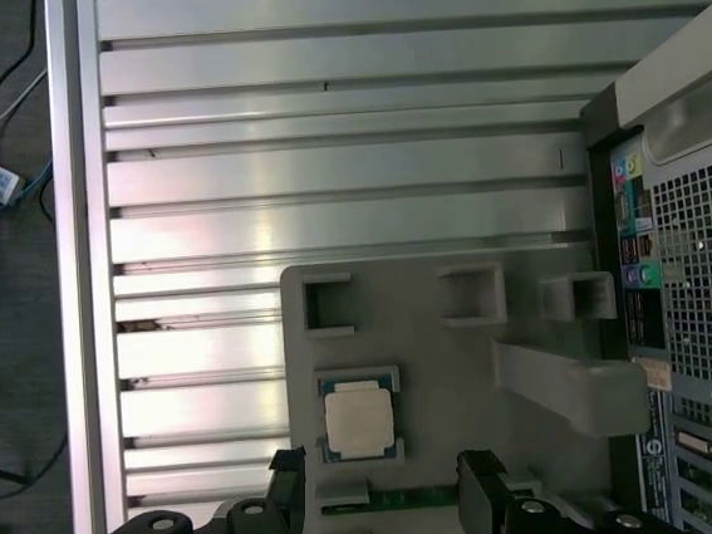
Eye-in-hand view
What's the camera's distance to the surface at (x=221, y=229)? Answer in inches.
approximately 13.6 inches

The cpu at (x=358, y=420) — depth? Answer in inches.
approximately 12.5 inches

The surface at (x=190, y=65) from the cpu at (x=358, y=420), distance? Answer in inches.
approximately 10.6 inches

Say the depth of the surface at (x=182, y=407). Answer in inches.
approximately 13.2 inches

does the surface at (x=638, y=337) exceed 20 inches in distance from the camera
no

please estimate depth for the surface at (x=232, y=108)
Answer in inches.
approximately 13.8 inches

